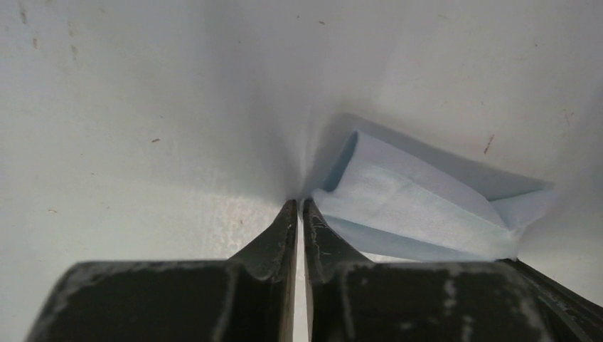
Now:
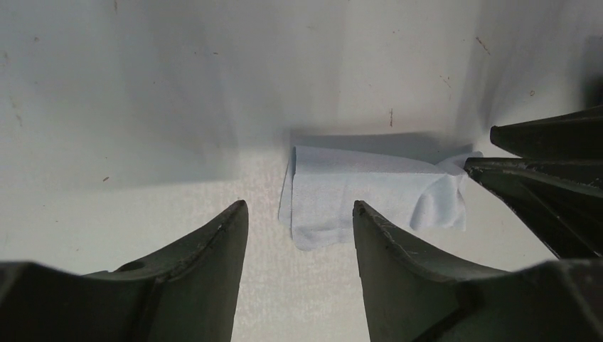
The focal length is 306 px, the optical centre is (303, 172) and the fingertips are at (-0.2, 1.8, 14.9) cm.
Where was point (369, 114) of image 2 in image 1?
[466, 133]
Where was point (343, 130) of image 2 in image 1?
[426, 137]
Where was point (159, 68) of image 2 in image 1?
[251, 24]
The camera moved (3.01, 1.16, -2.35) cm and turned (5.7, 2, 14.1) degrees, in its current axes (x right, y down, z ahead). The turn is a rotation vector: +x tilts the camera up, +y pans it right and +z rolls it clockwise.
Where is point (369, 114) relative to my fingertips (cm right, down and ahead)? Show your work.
Match in image 1: (466, 133)
Lens distortion: small
Without the rotation = (466, 133) rotated by (-5.7, -2, -14.1) degrees = (440, 128)
Parallax in x = 440 - 369 = 71 px
Pixels from centre = 440 - 303 = 137 px
Depth = (focal length * move right - pixels from centre * move ahead) / parallax = (306 * 3.01 - 137 * (-2.35)) / 71 = (921.06 - (-321.95)) / 71 = 1243.01 / 71 = 17.5 cm
Right of the camera = (x - centre x) * depth / focal length = (369 - 303) * 17.5 / 306 = 3.8 cm
Down from the camera = (y - centre y) * depth / focal length = (114 - 172) * 17.5 / 306 = -3.3 cm
Offset = (right, down, depth) - fingertips = (3.8, -3.3, 17.5) - (-0.2, 1.8, 14.9) = (4.0, -5.1, 2.6) cm
Between the fingers? no
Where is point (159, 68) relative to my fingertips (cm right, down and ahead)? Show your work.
Match in image 1: (251, 24)
Lens distortion: small
Without the rotation = (251, 24) rotated by (-5.7, -2, -14.1) degrees = (212, 76)
Parallax in x = 212 - 159 = 53 px
Pixels from centre = 212 - 303 = -91 px
Depth = (focal length * move right - pixels from centre * move ahead) / parallax = (306 * 3.01 - (-91) * (-2.35)) / 53 = (921.06 - 213.85) / 53 = 707.21 / 53 = 13.3 cm
Right of the camera = (x - centre x) * depth / focal length = (159 - 303) * 13.3 / 306 = -6.3 cm
Down from the camera = (y - centre y) * depth / focal length = (68 - 172) * 13.3 / 306 = -4.5 cm
Offset = (right, down, depth) - fingertips = (-6.3, -4.5, 13.3) - (-0.2, 1.8, 14.9) = (-6.1, -6.3, -1.6) cm
Between the fingers? no
